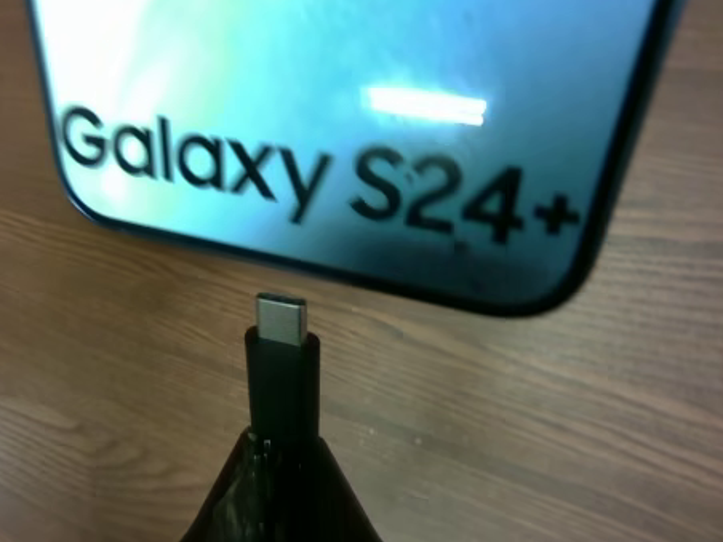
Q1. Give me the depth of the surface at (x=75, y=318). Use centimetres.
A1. 43.9

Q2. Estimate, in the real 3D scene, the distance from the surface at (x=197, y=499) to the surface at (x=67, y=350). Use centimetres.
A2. 17.7

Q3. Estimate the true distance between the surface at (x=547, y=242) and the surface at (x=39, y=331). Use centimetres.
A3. 50.4

